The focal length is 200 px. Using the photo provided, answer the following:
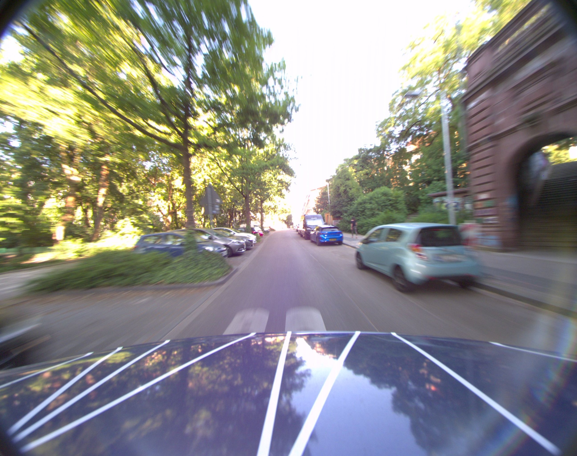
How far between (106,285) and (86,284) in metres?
0.40

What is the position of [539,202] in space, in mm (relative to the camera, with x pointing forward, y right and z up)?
(11483, 14179, 1565)

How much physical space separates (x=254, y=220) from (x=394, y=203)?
180 feet

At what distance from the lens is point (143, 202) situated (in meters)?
18.2

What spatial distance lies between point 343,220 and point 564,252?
829 inches

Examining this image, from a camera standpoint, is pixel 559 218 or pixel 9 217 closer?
pixel 559 218

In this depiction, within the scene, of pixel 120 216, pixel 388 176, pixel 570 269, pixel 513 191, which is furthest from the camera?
pixel 388 176

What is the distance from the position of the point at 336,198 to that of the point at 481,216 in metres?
18.6

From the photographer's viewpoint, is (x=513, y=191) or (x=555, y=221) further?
(x=555, y=221)

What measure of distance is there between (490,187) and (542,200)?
27.0ft

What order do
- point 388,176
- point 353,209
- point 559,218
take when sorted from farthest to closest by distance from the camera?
point 388,176
point 353,209
point 559,218

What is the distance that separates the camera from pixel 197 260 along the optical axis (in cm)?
602

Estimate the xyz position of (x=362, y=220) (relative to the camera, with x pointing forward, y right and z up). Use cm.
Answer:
(1977, 714, 90)

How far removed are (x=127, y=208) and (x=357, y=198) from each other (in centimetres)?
2276

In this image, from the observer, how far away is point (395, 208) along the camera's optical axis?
19.1m

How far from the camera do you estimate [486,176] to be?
7566 mm

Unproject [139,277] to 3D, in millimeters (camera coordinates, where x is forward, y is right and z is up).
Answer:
(5596, -4157, -1309)

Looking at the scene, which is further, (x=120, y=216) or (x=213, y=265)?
(x=120, y=216)

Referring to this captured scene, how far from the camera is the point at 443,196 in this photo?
53.6ft

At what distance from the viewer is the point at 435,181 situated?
65.8 ft

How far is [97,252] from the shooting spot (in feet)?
42.7

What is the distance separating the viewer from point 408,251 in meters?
4.20

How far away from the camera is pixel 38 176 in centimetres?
1404
